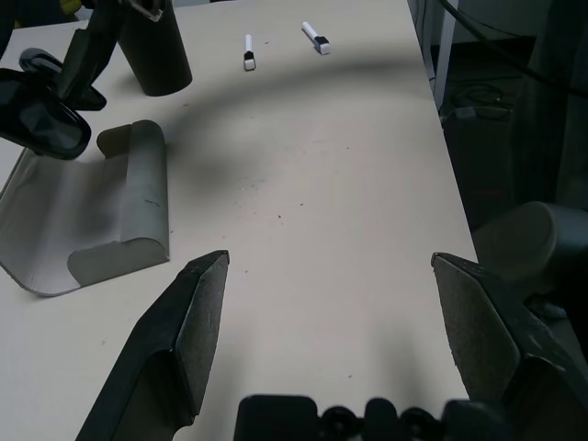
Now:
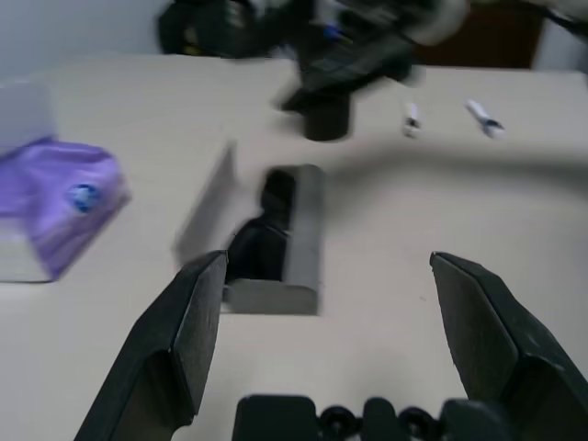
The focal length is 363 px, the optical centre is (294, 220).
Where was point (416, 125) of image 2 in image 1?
[253, 57]
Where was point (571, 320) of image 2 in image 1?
[388, 195]
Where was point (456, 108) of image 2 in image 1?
[290, 33]
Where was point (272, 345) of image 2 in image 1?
[127, 303]
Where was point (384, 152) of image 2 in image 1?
[224, 91]
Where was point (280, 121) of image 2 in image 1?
[115, 85]
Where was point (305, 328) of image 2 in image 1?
[159, 276]
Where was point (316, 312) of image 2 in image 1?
[166, 260]
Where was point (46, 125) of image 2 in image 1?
out of view
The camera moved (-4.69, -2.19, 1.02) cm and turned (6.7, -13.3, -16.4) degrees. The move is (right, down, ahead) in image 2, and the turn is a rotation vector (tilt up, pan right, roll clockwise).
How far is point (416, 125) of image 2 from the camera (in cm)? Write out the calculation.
In image 1: (253, 57)
Lens distortion: small
With the camera's turn undone = (253, 57) rotated by (-6.7, 13.3, 16.4) degrees = (377, 110)
Parallax in x = 377 − 416 = -39 px
Pixels from centre = 377 − 294 = 83 px
Depth = (focal length × move right − pixels from centre × move ahead) ÷ parallax = (363 × (-4.69) − 83 × 1.02) ÷ (-39) = (-1702.47 − 84.66) ÷ (-39) = -1787.13 ÷ (-39) = 45.8 cm
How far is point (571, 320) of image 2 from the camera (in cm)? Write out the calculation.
In image 1: (388, 195)
Lens distortion: small
With the camera's turn undone = (388, 195) rotated by (-6.7, 13.3, 16.4) degrees = (482, 280)
Parallax in x = 482 − 571 = -89 px
Pixels from centre = 482 − 294 = 188 px
Depth = (focal length × move right − pixels from centre × move ahead) ÷ parallax = (363 × (-4.69) − 188 × 1.02) ÷ (-89) = (-1702.47 − 191.76) ÷ (-89) = -1894.23 ÷ (-89) = 21.3 cm
